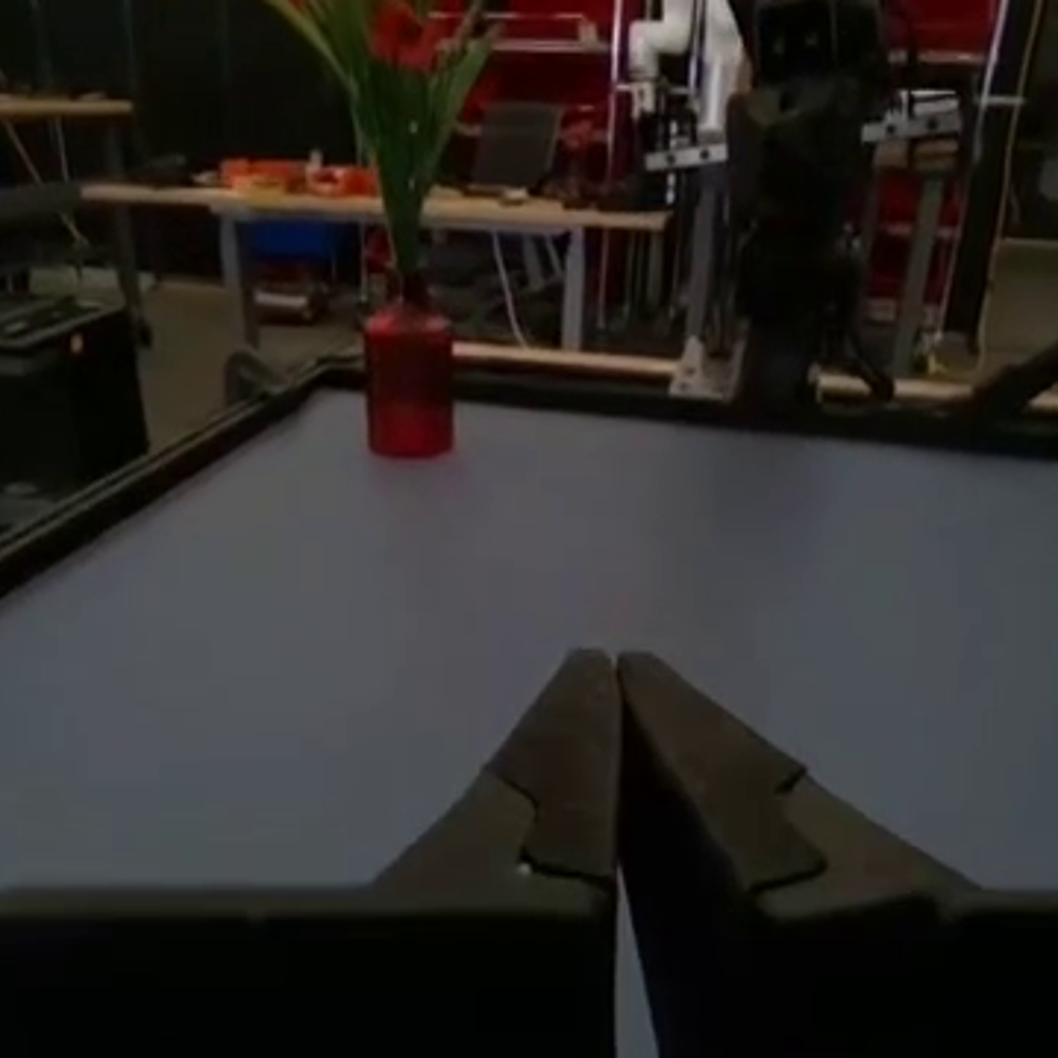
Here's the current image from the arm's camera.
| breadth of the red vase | 5.8 centimetres |
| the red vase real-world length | 11.9 centimetres |
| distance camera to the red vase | 61.7 centimetres |
